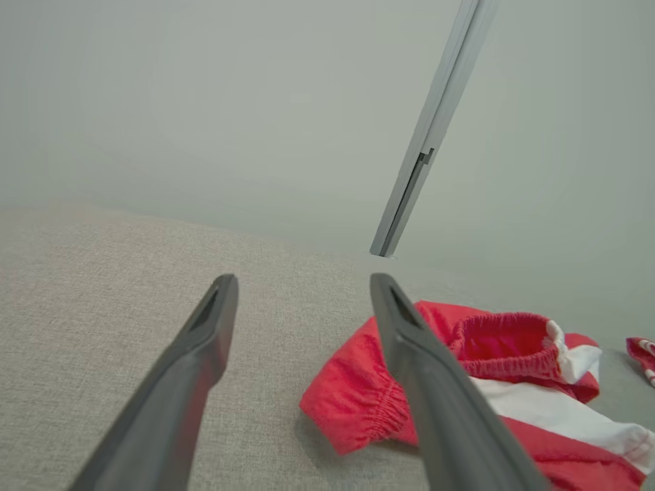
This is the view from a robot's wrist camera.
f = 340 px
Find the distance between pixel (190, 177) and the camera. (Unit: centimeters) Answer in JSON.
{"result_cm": 55.0}
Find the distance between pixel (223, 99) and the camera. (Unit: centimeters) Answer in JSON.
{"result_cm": 49.7}
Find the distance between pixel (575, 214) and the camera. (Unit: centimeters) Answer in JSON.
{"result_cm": 66.2}
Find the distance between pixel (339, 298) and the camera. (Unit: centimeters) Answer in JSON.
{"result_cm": 30.9}
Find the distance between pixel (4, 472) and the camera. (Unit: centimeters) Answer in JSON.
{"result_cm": 14.0}
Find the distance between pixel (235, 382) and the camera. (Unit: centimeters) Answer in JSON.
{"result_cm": 21.2}
